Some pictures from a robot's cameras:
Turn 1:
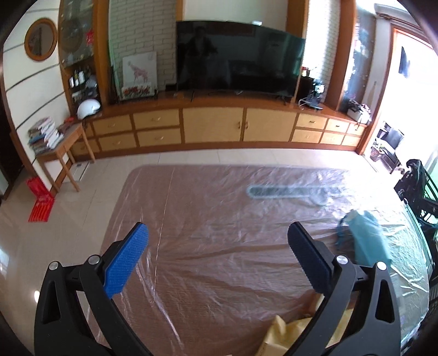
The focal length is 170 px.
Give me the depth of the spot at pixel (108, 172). 135.6 centimeters.
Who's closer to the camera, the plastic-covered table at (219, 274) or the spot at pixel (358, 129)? The plastic-covered table at (219, 274).
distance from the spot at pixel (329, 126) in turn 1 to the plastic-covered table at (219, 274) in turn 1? 211.2 centimeters.
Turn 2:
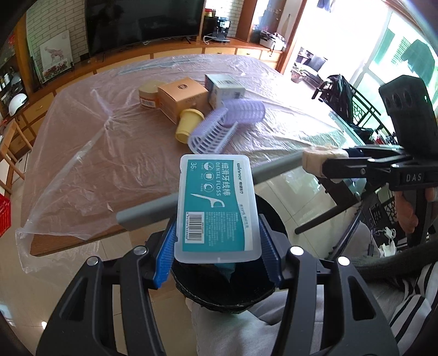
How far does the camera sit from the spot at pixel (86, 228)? 13.5 centimeters.
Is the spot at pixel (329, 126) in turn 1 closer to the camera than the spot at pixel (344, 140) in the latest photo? No.
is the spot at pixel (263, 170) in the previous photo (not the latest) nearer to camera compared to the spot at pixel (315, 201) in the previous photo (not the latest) No.
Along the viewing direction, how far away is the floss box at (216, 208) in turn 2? 10.5 centimeters.
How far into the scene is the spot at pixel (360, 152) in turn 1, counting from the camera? 187.4 centimeters.
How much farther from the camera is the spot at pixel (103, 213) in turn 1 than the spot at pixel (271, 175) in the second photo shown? 82.2 centimeters.
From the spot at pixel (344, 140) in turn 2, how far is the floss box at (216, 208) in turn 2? 39.3 centimeters.
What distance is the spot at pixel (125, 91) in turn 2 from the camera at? 27.1 centimeters.
